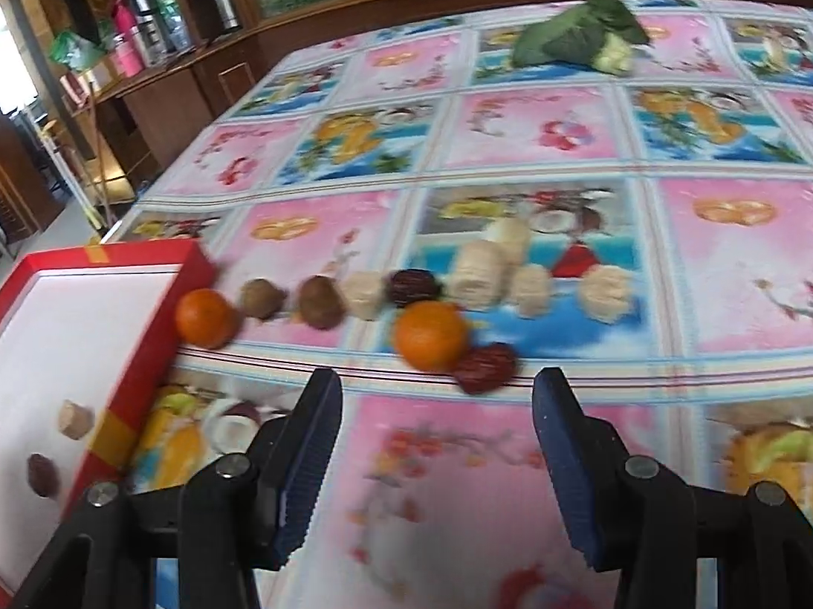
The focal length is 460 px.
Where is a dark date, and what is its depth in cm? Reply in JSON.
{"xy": [415, 288], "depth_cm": 21.5}
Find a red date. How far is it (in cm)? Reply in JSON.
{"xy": [487, 367], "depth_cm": 17.6}
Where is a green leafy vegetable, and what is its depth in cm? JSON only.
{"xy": [578, 32], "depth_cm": 36.5}
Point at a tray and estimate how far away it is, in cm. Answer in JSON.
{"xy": [143, 362], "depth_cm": 20.4}
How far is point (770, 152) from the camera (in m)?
0.25
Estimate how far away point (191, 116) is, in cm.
135.8
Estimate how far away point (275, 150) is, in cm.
40.1
